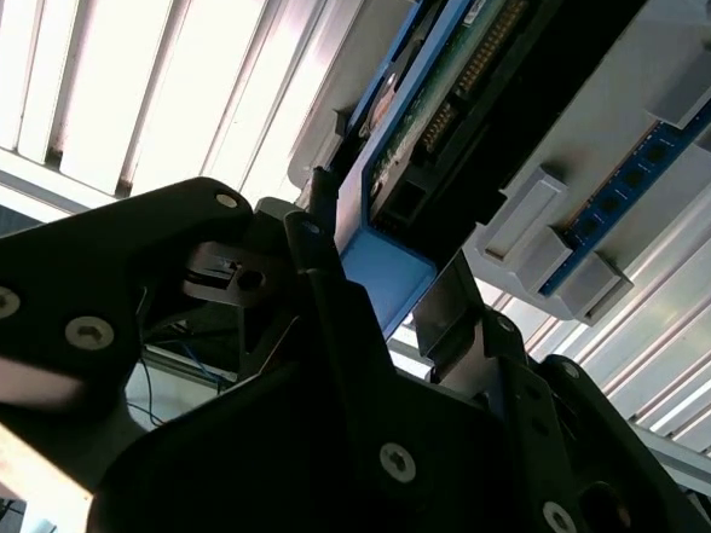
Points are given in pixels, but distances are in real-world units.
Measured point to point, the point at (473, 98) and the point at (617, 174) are 7.7 in apart.
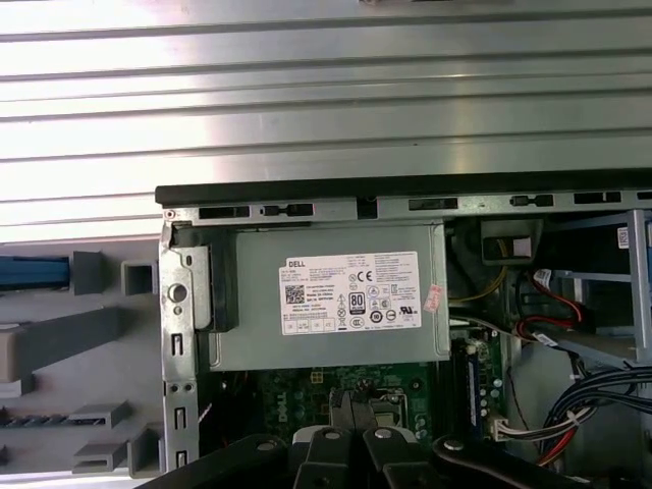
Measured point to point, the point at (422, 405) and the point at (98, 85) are 16.8 in apart.
